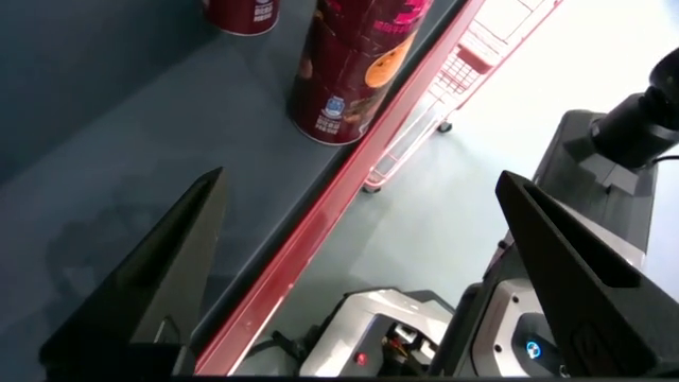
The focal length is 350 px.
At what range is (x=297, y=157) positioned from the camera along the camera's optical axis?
0.824 feet

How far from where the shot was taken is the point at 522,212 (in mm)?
112

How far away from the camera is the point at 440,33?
362 millimetres

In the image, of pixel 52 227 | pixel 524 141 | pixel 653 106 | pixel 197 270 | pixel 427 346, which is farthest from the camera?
pixel 524 141

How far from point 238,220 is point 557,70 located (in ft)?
7.99

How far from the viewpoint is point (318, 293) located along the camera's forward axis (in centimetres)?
115.0

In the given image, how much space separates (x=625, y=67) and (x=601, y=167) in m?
2.40

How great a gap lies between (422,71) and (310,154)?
16.4cm

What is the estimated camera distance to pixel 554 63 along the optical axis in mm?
2081

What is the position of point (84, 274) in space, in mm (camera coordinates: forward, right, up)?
(186, -137, -42)

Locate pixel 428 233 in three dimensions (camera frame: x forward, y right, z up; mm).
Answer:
(1388, 356, -148)

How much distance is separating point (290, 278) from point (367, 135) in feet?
0.42

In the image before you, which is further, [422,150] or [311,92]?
[422,150]

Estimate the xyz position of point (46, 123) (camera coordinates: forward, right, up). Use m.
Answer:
(0.213, -0.180, 0.045)

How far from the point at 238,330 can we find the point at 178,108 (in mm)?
153

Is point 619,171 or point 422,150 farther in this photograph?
point 422,150

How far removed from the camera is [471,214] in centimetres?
150.3

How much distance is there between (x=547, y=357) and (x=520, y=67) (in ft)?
6.70

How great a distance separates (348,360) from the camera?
0.93m

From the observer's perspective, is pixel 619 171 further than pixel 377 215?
No

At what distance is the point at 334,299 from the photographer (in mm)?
1167

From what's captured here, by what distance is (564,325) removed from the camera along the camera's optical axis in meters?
0.09

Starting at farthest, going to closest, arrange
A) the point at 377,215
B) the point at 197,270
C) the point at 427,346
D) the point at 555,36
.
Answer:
1. the point at 555,36
2. the point at 377,215
3. the point at 427,346
4. the point at 197,270
